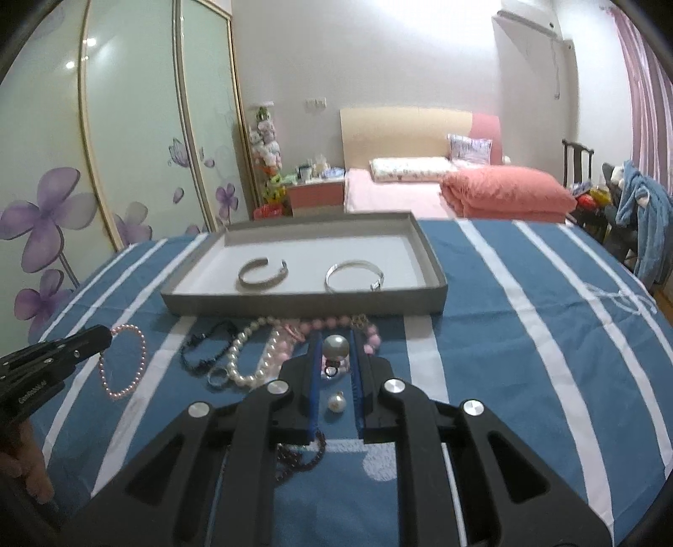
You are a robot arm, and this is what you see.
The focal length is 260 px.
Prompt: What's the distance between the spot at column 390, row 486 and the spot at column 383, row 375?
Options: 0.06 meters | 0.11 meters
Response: 0.11 meters

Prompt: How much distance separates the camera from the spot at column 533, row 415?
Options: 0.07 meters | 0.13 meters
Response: 0.13 meters

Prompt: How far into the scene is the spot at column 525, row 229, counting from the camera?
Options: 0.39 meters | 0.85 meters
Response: 0.39 meters

